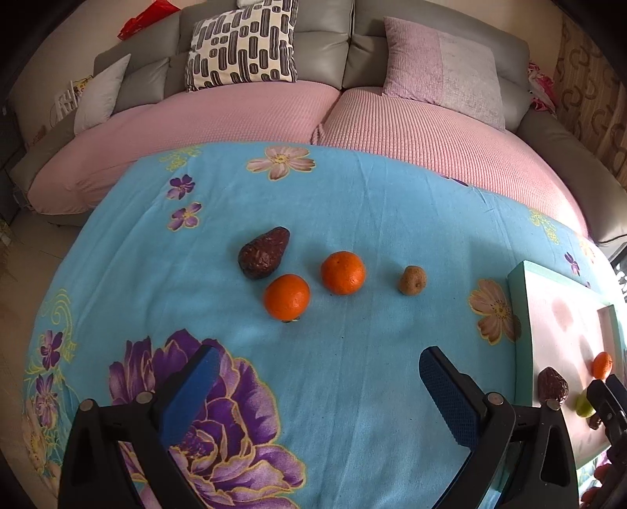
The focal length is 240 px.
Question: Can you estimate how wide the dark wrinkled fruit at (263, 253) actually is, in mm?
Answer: Approx. 32 mm.

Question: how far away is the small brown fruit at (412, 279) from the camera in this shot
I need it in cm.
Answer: Approx. 18.9 cm.

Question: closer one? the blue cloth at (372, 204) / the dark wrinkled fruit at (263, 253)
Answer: The dark wrinkled fruit.

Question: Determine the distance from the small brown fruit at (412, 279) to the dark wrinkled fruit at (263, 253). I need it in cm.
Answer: Approx. 12.4 cm.

